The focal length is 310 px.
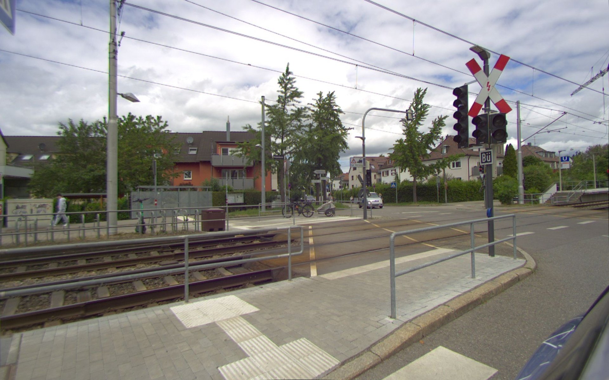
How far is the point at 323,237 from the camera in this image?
1021cm

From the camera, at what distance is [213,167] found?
125ft

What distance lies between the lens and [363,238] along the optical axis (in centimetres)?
962

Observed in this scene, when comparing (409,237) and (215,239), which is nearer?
(409,237)

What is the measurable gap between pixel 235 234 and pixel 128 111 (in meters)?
20.5

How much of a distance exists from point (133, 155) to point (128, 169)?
8.01 ft

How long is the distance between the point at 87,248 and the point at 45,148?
1743 inches

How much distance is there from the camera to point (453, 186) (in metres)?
40.9

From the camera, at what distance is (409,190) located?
4163cm

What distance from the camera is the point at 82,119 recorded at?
25.4 metres

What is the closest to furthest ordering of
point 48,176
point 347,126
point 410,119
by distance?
point 48,176 → point 347,126 → point 410,119

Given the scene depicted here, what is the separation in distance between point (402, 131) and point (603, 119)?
16.3m

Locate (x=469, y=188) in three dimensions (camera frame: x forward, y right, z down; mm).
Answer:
(42456, 22866, 268)

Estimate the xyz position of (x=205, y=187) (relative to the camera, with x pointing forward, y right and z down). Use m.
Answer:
(27.31, -8.20, 0.13)

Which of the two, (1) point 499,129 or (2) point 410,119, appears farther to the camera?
(2) point 410,119

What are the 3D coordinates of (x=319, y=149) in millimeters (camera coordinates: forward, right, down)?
(29112, 1765, -3309)

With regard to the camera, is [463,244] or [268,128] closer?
[463,244]

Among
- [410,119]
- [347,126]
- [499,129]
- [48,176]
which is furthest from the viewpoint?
[410,119]

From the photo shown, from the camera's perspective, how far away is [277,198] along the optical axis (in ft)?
95.5

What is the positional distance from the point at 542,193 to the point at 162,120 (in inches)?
1342

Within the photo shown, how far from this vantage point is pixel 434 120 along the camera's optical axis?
36.3 metres

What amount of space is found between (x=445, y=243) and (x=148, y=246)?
8.48 m

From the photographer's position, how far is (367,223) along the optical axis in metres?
14.3
